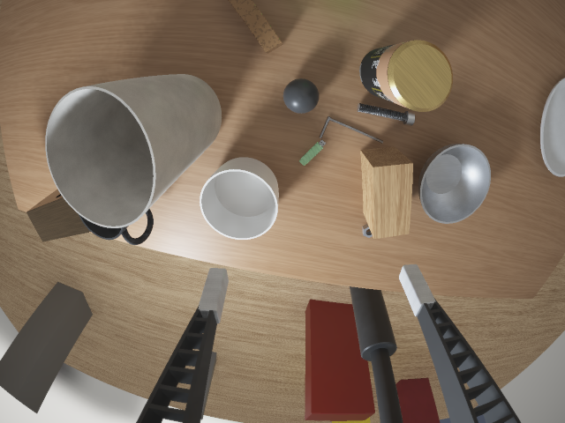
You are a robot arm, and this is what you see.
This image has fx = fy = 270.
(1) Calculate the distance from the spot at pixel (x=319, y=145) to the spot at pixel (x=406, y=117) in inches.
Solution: 4.8
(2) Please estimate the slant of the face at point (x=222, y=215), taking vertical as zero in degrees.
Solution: 4
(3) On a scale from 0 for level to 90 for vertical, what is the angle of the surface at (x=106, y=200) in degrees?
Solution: 90
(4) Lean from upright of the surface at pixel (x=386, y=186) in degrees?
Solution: 90
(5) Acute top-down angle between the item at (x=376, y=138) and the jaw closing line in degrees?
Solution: 20
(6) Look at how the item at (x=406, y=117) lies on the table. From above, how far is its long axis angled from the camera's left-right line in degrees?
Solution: 6
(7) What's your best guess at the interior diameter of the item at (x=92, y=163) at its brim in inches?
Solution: 4.6
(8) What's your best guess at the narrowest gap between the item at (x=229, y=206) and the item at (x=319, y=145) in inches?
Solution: 1.6
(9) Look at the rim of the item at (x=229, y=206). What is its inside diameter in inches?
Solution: 3.8
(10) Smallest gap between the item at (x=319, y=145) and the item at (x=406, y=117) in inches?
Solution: 2.3
